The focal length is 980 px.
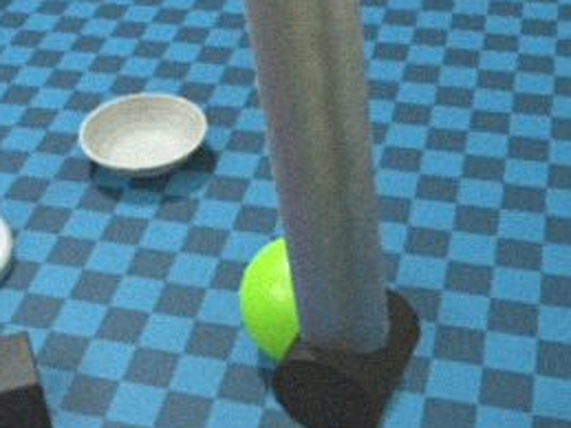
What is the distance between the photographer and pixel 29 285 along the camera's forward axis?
66.8 cm

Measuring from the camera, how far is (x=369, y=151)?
1.254ft

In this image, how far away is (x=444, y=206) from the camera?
2.387 ft

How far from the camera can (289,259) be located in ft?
1.350
